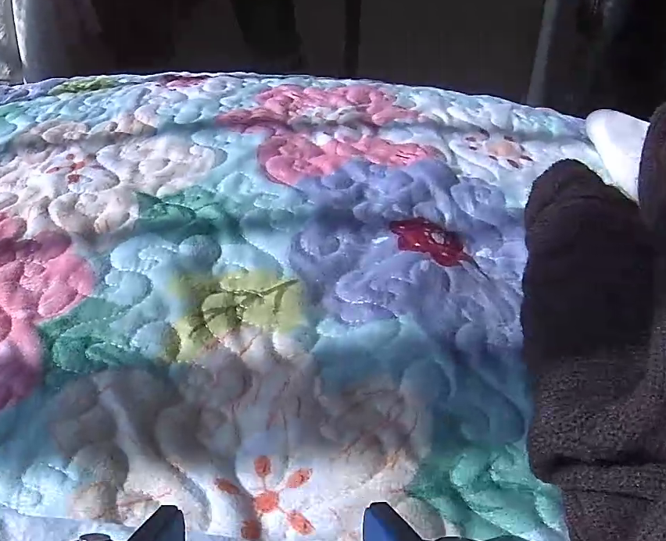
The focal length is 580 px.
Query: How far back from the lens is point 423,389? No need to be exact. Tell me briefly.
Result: About 22 centimeters from the camera.
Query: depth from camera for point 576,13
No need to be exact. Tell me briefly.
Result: The depth is 69 centimeters.
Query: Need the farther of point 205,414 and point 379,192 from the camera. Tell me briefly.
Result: The farther one is point 379,192.
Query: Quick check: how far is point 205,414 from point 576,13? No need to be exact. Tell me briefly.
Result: Roughly 74 centimeters.
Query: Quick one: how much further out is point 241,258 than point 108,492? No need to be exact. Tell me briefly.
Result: Around 10 centimeters deeper.
